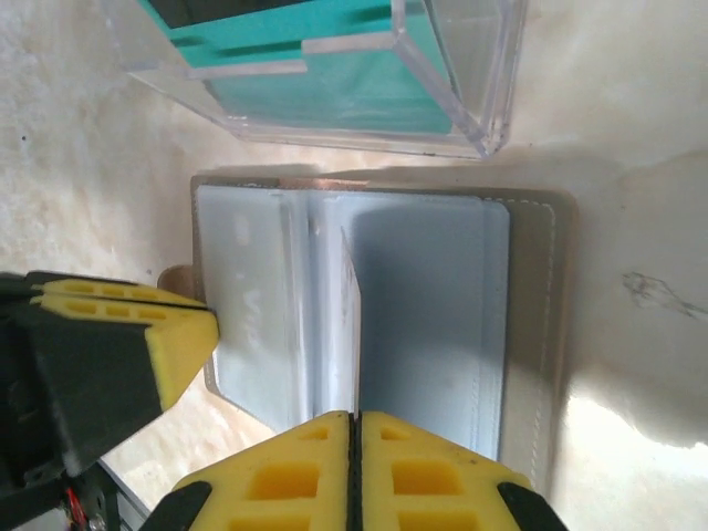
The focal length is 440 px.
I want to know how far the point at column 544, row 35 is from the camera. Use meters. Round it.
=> 0.10 m.
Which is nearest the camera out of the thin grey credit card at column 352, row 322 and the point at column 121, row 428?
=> The thin grey credit card at column 352, row 322.
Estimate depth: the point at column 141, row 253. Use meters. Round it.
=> 0.24 m.
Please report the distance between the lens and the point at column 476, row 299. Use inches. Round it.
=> 5 in.
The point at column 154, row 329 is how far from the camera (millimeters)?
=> 152 mm.
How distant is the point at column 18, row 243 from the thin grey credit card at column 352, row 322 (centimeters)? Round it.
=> 40 cm.
